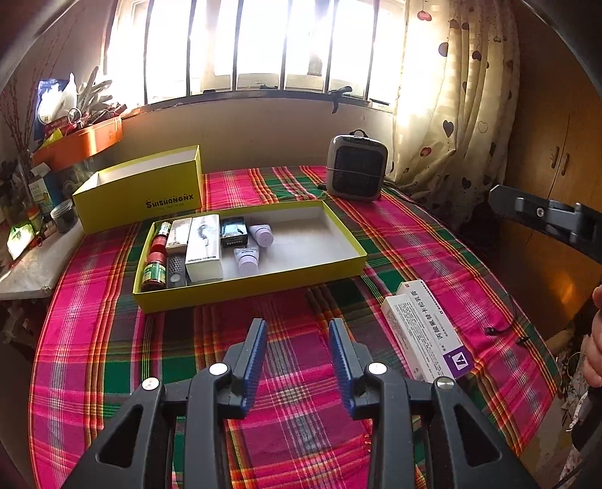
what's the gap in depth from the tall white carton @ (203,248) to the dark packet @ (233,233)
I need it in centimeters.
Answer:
4.8
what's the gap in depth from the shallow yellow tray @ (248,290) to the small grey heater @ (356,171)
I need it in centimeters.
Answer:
17.2
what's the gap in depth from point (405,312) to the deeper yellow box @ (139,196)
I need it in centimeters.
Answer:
10.5
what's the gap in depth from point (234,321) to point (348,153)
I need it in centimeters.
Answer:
17.0
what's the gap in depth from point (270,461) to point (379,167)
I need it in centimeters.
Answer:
27.4
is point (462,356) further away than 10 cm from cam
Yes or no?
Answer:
Yes
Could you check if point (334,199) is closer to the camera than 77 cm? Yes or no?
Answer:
Yes
